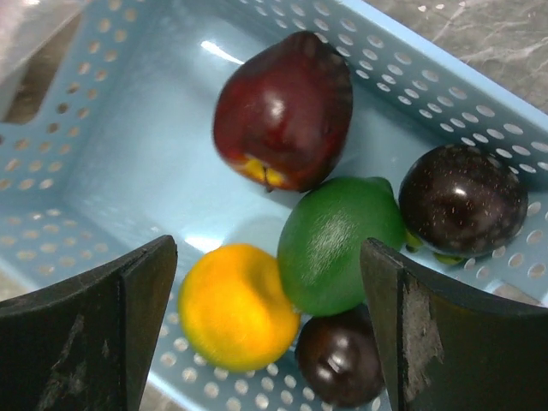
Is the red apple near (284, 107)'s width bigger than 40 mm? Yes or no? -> Yes.
